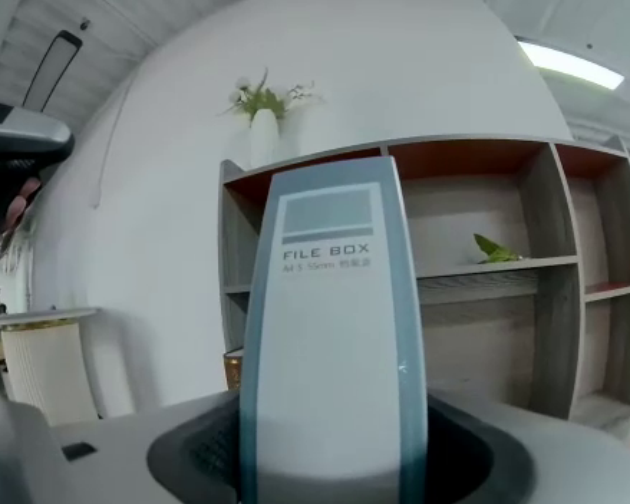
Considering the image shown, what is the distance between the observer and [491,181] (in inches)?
14.73

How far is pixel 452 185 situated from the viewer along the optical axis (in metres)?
0.40

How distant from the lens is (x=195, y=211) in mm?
628

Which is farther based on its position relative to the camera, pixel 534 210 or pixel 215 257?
pixel 215 257

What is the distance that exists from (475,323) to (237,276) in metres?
0.48

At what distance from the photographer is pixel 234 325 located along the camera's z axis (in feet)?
1.26

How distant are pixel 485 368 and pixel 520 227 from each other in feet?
1.00

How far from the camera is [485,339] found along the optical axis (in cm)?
33.1

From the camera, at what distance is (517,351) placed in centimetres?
30.2

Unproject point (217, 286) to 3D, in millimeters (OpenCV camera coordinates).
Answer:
(-266, 87, 563)

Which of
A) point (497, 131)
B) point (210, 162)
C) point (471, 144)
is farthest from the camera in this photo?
point (210, 162)

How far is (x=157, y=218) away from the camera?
2.281 ft

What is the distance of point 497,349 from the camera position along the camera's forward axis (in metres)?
0.32

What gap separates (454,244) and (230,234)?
441 mm

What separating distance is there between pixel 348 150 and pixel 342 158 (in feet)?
0.06

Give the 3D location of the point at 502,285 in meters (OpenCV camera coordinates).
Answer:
(0.363, 0.052, 0.328)

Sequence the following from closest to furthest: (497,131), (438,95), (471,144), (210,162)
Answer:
1. (471,144)
2. (497,131)
3. (438,95)
4. (210,162)

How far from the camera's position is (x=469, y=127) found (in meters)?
0.41

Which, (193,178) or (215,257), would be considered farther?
(193,178)

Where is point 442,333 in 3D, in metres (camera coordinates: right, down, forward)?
(0.252, 0.157, 0.363)

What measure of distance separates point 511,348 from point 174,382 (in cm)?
95.6

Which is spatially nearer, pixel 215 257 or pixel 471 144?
pixel 471 144

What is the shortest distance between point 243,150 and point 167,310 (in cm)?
54.5
